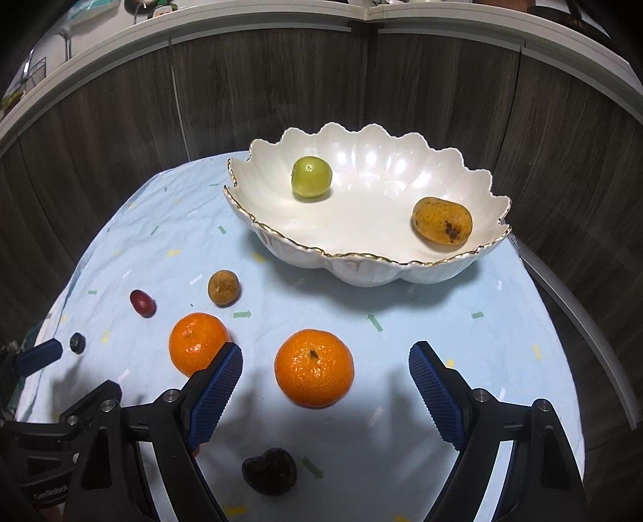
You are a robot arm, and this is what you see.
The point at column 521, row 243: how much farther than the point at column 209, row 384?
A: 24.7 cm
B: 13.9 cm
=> A
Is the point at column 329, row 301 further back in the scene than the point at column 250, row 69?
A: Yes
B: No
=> B
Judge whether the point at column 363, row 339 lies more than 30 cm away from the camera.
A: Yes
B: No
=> B
